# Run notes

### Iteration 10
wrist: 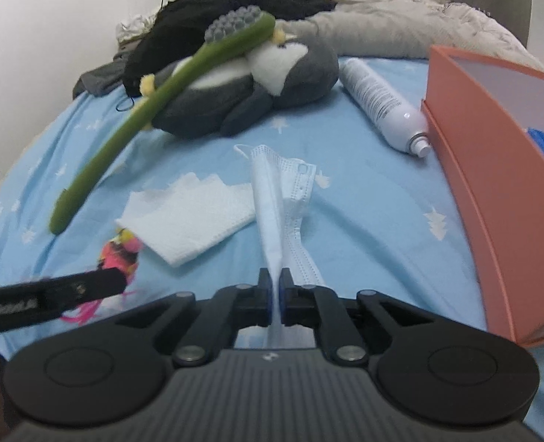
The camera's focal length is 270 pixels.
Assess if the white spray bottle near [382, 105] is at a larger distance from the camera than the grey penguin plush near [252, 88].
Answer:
no
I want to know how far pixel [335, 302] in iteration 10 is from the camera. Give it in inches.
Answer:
3.4

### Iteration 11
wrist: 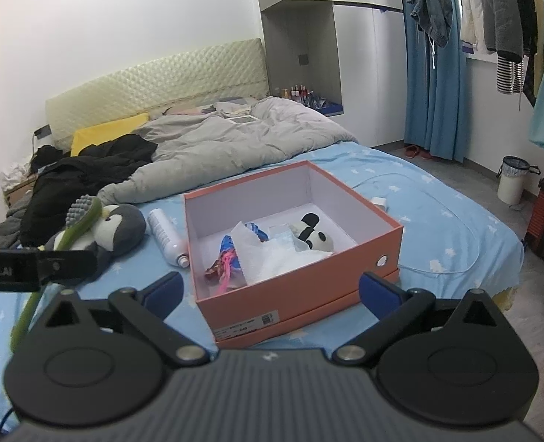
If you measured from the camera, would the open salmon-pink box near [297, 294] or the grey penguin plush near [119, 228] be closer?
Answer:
open salmon-pink box
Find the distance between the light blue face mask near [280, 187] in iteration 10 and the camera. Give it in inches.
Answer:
7.1
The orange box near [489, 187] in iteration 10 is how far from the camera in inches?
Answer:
6.8
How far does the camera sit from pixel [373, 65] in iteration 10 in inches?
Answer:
18.9
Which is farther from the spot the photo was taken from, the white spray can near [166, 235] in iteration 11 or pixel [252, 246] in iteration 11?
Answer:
white spray can near [166, 235] in iteration 11
